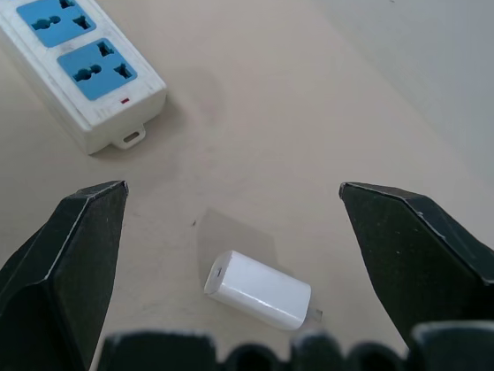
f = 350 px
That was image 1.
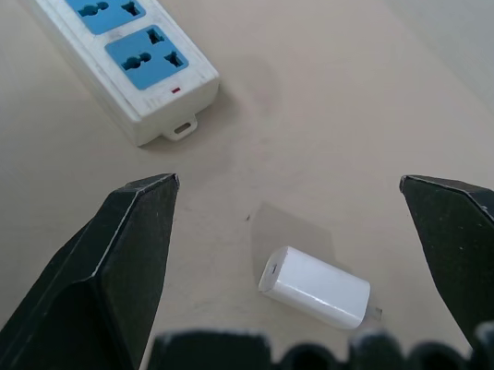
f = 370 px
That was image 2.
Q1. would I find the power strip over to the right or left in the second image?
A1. left

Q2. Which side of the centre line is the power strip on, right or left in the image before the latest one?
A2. left

